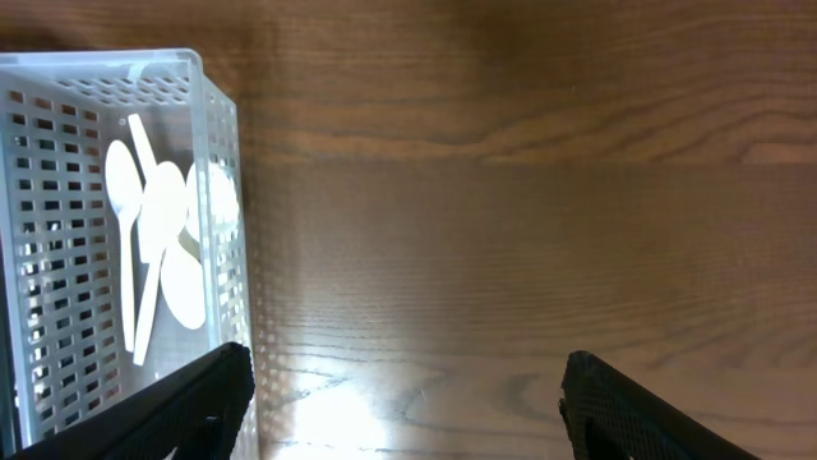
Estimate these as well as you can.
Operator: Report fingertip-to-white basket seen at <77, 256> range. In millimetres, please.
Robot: That's about 311 mm.
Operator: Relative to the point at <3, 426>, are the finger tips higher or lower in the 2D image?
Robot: The finger tips are higher in the 2D image.
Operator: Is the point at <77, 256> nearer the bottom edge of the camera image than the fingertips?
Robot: No.
